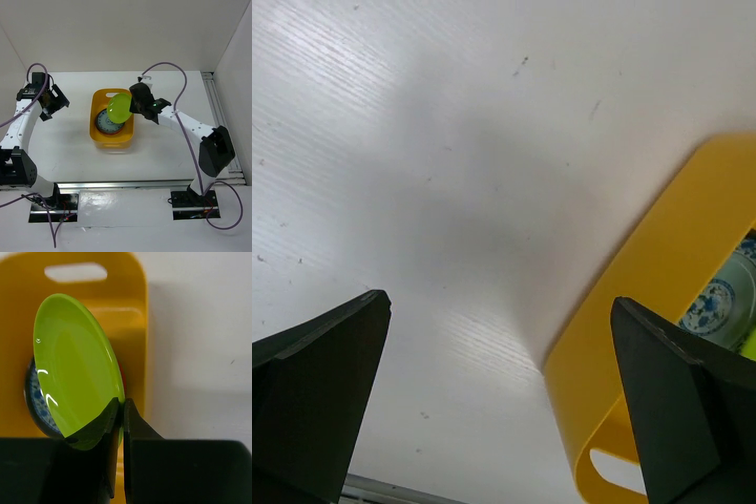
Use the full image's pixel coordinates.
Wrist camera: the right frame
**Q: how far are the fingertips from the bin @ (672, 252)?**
That's about 7.0 inches.

